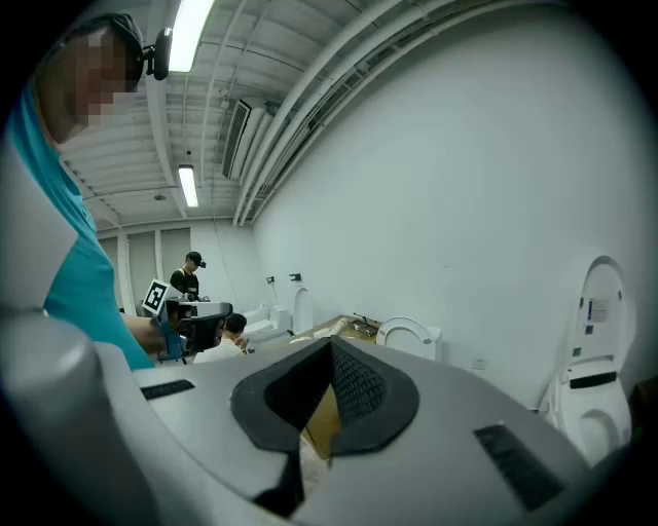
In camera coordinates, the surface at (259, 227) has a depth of 10.8 feet.
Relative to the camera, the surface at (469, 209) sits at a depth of 2.1 feet.
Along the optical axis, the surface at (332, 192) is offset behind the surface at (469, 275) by 2.5 feet.
